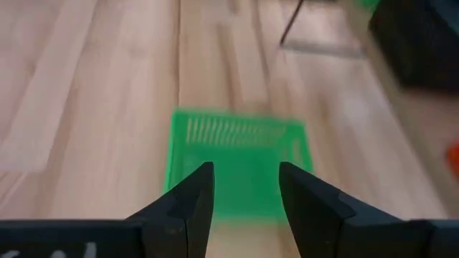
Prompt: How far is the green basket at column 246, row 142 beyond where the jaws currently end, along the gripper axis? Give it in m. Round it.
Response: 0.18

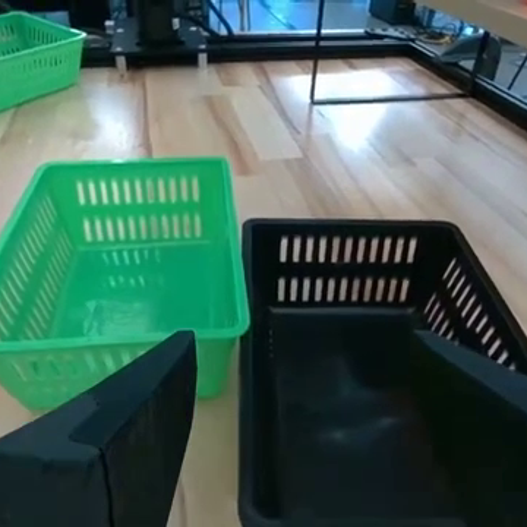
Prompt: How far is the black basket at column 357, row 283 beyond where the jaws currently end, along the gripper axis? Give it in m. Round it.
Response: 0.15

